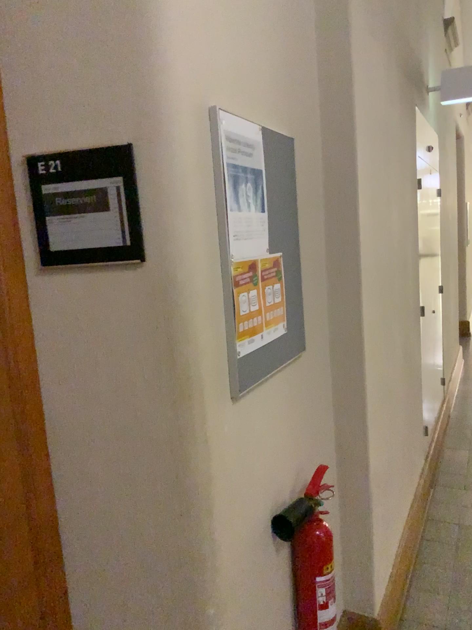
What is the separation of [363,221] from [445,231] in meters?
1.92

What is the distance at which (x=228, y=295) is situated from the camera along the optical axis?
1.09 meters

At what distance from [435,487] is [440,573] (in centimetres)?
81

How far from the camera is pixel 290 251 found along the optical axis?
4.59 feet

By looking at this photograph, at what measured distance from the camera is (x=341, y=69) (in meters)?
1.64

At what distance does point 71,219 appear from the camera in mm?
971

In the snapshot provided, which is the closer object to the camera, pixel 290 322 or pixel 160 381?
pixel 160 381

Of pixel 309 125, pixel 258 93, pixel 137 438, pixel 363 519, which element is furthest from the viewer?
pixel 363 519

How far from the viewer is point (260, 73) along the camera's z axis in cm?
128

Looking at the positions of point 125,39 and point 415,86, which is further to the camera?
point 415,86

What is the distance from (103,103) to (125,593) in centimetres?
97

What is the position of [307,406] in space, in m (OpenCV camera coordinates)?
(0.21, 0.29, 1.54)

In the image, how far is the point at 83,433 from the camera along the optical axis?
1.04 metres

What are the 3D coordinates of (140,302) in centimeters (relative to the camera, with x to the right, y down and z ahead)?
(-18, -1, 98)

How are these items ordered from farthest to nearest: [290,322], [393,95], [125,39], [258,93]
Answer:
[393,95] > [290,322] > [258,93] > [125,39]

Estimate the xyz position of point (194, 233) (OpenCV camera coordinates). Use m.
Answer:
(-0.08, -0.14, 0.99)

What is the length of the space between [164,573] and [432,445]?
2.79 meters

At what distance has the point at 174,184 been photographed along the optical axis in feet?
3.09

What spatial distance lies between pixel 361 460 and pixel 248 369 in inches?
34.1

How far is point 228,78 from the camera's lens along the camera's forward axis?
1.13 meters

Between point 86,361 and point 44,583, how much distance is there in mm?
471

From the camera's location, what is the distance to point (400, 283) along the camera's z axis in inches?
91.2

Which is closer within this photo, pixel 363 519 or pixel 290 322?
pixel 290 322
